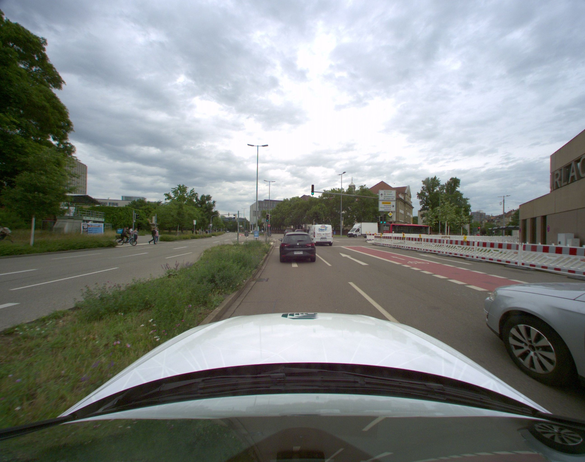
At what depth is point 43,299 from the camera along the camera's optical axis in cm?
456

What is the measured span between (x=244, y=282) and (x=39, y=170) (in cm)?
1791

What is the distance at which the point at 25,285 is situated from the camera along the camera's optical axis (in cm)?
589

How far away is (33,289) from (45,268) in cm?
503

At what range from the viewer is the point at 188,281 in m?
5.57

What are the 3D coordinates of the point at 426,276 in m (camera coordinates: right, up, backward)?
(4.27, -1.52, -7.21)

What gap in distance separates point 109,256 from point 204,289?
1291cm

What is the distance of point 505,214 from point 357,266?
74.9 metres

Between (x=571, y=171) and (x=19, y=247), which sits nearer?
(x=19, y=247)

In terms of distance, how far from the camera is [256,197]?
27.9m

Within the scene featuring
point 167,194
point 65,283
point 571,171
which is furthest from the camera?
point 167,194

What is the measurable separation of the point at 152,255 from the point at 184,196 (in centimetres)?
5683

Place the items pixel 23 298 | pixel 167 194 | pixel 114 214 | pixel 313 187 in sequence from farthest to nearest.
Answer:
pixel 167 194, pixel 114 214, pixel 313 187, pixel 23 298

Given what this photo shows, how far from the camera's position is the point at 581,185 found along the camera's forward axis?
44.0ft

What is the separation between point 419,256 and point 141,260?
14.9m

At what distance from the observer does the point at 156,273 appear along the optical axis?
24.1 feet

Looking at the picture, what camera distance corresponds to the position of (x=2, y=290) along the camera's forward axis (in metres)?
5.46

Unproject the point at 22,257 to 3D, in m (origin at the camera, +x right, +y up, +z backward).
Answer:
(-15.78, -1.56, -12.59)

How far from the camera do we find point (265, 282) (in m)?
6.72

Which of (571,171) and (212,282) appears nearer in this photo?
(212,282)

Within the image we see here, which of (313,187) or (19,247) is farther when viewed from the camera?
(313,187)

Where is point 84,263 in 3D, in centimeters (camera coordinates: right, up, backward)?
(-990, -156, -1024)

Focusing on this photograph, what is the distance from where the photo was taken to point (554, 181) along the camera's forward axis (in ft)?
55.1
